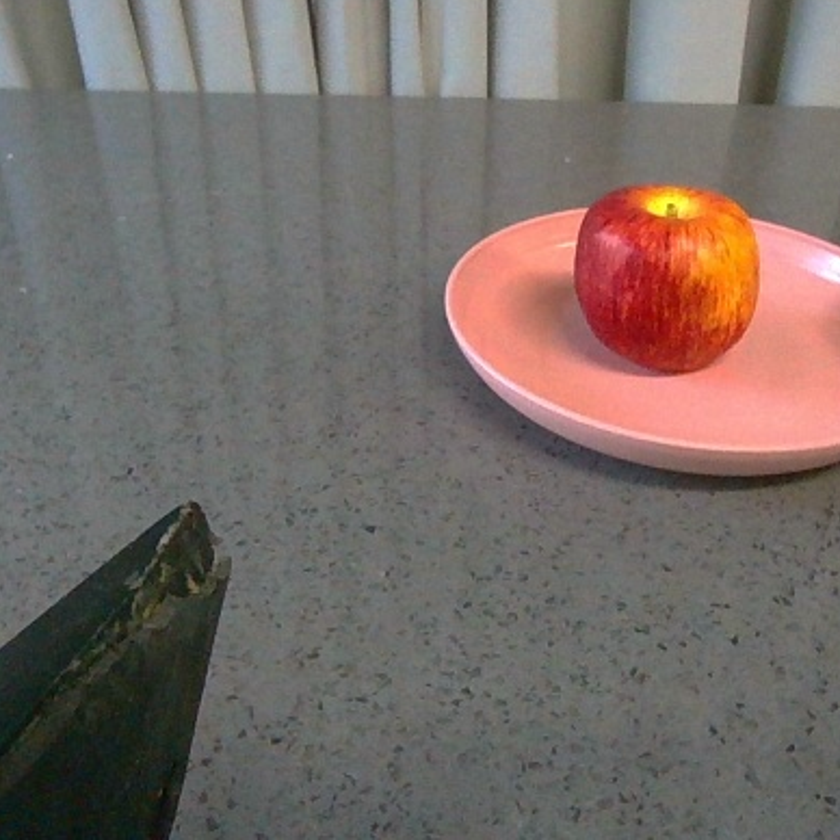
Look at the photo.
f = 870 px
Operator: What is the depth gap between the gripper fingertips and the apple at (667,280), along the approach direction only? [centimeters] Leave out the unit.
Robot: 20.0
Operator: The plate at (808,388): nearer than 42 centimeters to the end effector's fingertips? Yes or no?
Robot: yes
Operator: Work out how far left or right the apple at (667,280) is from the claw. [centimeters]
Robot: right by 5.8
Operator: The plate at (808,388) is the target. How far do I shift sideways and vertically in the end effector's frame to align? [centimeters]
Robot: right by 11.7, down by 11.6
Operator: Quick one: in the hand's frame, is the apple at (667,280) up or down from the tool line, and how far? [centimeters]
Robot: down by 6.9
